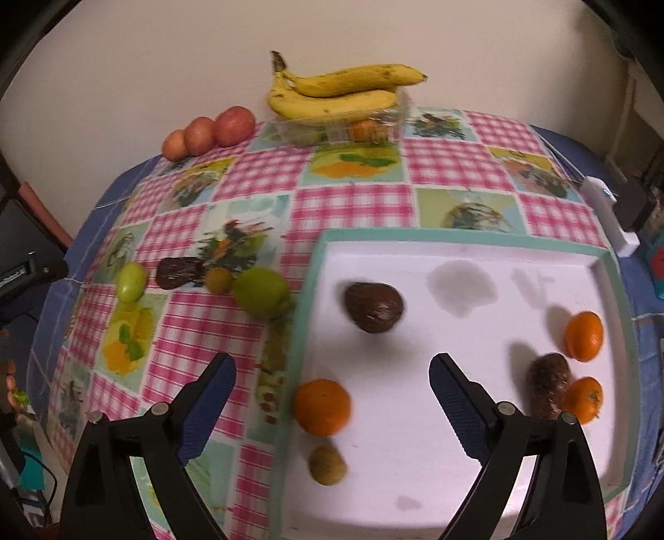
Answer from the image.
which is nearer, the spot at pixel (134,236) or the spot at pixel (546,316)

spot at pixel (546,316)

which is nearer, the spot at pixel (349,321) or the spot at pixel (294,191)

spot at pixel (349,321)

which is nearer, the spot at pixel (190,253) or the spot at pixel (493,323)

spot at pixel (493,323)

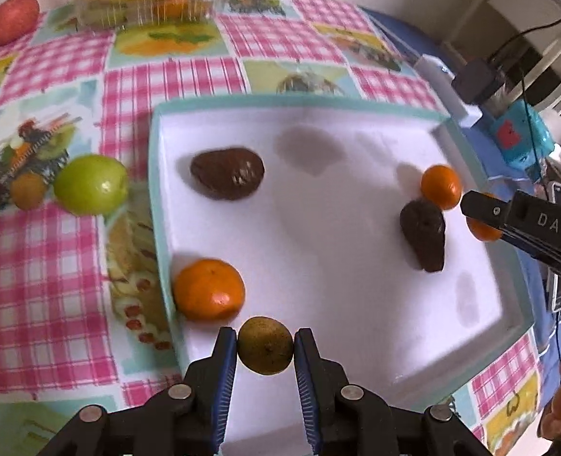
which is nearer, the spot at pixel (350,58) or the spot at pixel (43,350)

spot at pixel (43,350)

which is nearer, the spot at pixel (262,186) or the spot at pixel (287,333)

spot at pixel (287,333)

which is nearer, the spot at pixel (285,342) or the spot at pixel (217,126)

spot at pixel (285,342)

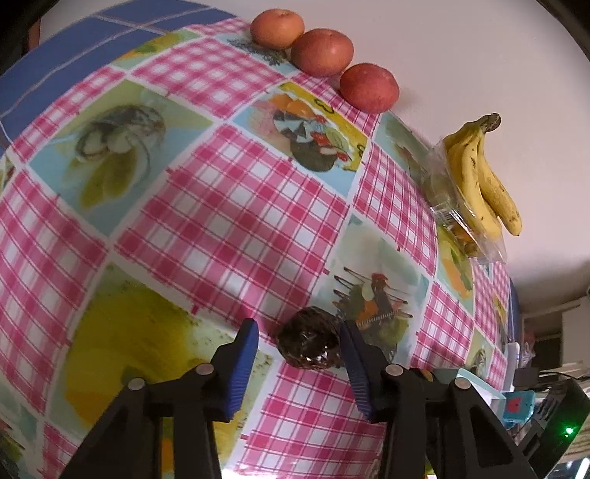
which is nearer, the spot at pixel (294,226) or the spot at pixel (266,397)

spot at pixel (266,397)

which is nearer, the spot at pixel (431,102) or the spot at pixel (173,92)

spot at pixel (173,92)

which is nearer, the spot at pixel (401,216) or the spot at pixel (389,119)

spot at pixel (401,216)

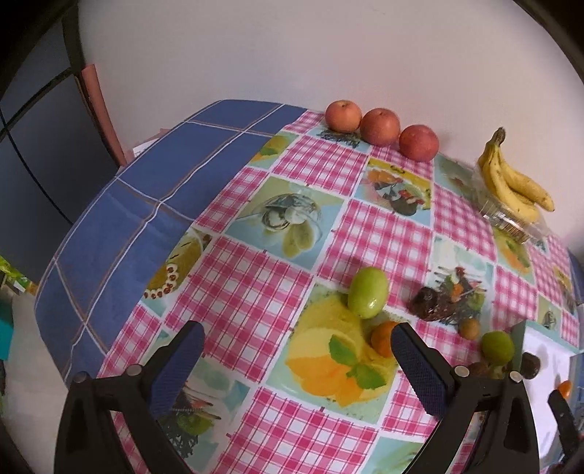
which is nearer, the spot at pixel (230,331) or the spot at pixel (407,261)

spot at pixel (230,331)

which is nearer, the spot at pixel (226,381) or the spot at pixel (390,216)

spot at pixel (226,381)

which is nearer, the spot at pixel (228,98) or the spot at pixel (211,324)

spot at pixel (211,324)

